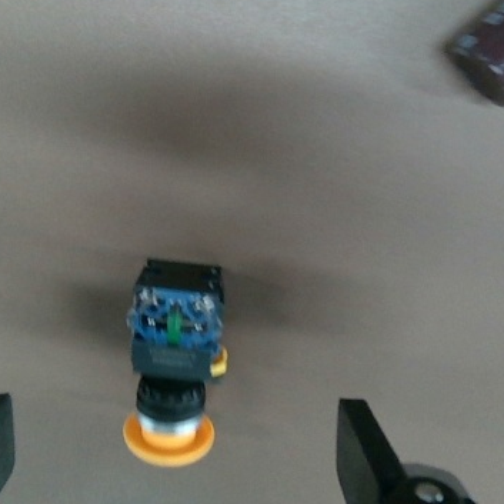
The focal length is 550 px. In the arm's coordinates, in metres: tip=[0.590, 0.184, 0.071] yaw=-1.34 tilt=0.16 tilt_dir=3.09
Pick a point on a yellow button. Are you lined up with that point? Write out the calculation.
Yellow button: pixel (173, 357)
Going straight down, the gripper lands at: (193, 327)
Error right in the image: about -0.007 m
Error up in the image: about -0.012 m
Image right, in the arm's axes = (cos(yaw), sin(yaw)) = (cos(-1.34), sin(-1.34)) = (0.229, -0.973)
Image up, in the arm's axes = (-sin(yaw), cos(yaw)) = (0.973, 0.229)
Move = error right * image right + error up * image up = -0.007 * (0.229, -0.973) + (-0.012) * (0.973, 0.229) = (-0.013, 0.004) m
New position = tip + move = (0.590, 0.184) + (-0.013, 0.004) = (0.577, 0.188) m
Distance to move = sqrt((-0.013)^2 + 0.004^2) = 0.014 m
Lined up (within 0.02 m)? 0.014 < 0.02, so yes
